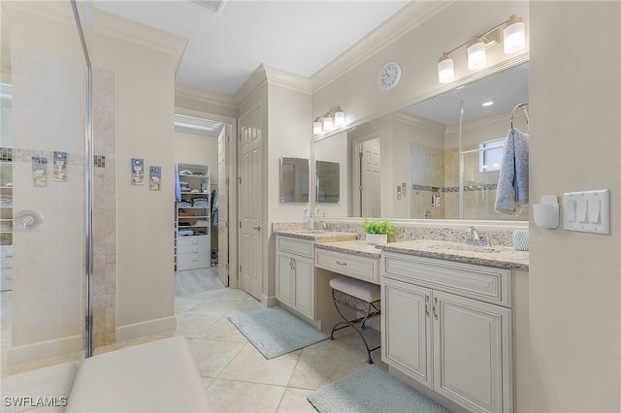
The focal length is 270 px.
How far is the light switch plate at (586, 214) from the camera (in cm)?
72.7
